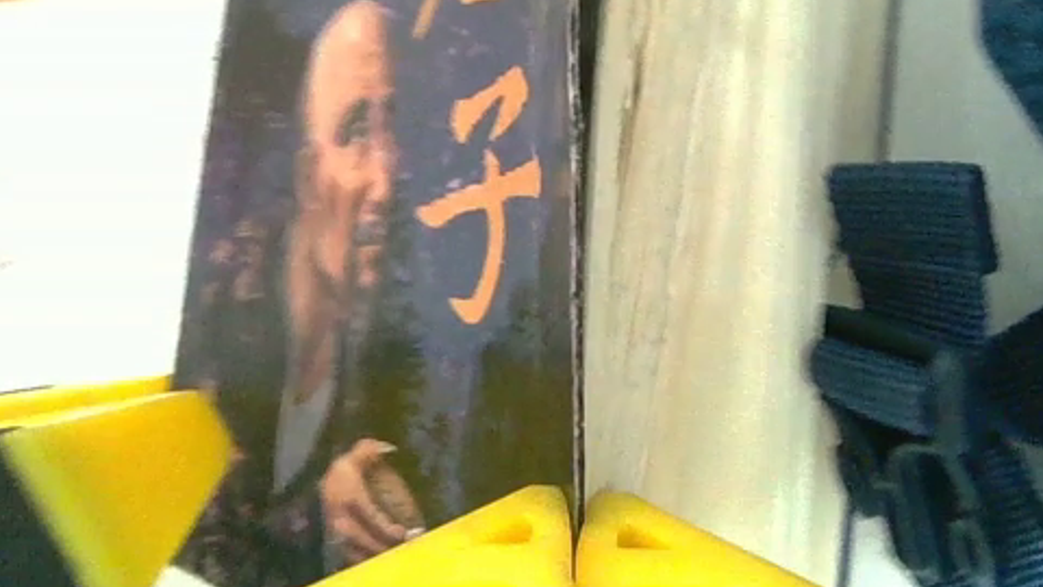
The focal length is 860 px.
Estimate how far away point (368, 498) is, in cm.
14.7
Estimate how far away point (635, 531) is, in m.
0.081
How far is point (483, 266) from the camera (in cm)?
13.8
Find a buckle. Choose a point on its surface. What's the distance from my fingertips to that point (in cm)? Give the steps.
Where the fingertips would meet: pixel (574, 539), depth ~ 9.3 cm
Buckle: pixel (905, 479), depth ~ 11.2 cm
Ahead = object depth - fingertip depth = 11.2 - 9.3 = 1.9 cm
Right of the fingertips ~ 4.4 cm
Down from the fingertips ~ 0.0 cm
Total distance = sqrt(ahead**2 + right**2 + down**2) = sqrt(1.9**2 + 4.4**2 + 0.0**2) = 4.8 cm
